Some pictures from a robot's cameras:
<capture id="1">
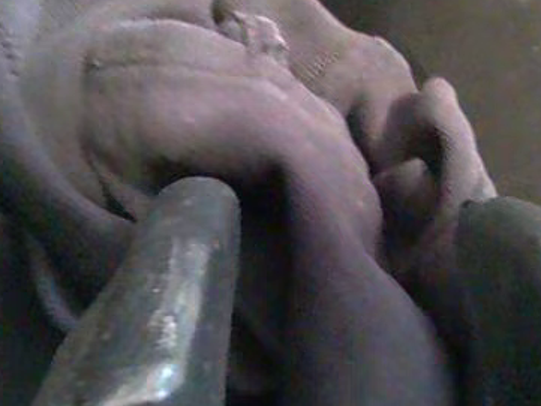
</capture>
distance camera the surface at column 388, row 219 13.7 cm.
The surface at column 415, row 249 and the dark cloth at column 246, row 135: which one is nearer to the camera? The dark cloth at column 246, row 135.
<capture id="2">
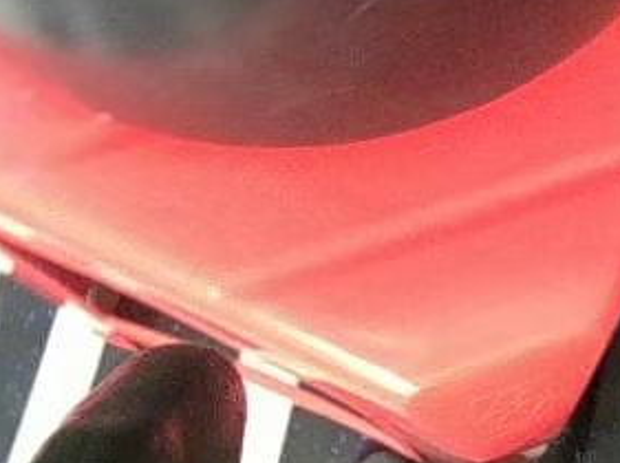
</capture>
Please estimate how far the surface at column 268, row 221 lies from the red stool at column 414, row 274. 3.9 cm.
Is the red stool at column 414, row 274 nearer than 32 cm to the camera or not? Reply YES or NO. YES.
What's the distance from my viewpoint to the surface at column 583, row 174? 22.6 cm.
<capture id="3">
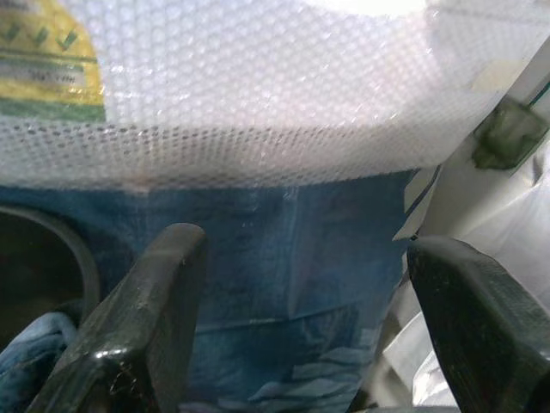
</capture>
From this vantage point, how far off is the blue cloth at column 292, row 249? 42.3 cm.
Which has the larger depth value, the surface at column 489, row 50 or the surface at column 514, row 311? The surface at column 489, row 50.
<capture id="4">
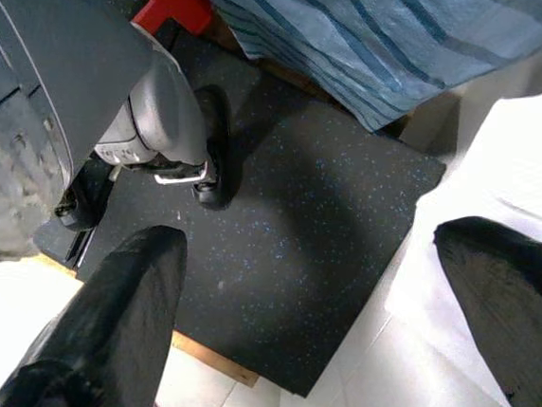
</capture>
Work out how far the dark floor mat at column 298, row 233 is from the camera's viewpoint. 64.9 cm.
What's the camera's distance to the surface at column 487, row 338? 8.2 cm.
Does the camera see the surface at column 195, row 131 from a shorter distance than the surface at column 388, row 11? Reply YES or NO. NO.
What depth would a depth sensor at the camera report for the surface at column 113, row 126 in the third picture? 25.3 cm.
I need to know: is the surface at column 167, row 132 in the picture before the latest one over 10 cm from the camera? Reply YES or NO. YES.
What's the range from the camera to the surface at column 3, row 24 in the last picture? 13.0 cm.
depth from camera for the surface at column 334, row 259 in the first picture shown 9.7 cm.
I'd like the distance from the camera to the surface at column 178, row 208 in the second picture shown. 23.3 cm.
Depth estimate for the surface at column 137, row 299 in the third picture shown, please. 6.3 cm.
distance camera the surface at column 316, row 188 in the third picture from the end 23.0 cm.
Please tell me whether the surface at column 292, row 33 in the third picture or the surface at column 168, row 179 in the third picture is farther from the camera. The surface at column 168, row 179 in the third picture.
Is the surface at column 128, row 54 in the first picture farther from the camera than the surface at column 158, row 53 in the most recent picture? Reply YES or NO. NO.
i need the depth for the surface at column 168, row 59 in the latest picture 31.1 cm.
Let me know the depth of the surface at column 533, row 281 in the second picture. 22.4 cm.
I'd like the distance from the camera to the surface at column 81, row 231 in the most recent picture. 66.5 cm.
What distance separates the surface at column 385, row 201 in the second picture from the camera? 22.9 cm.
